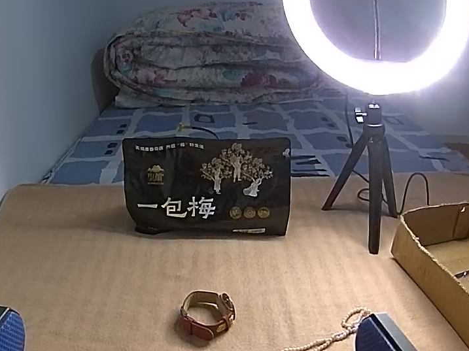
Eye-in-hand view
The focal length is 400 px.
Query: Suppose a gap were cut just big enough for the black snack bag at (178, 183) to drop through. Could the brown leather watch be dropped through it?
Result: yes
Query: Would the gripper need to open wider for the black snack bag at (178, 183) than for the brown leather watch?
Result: yes
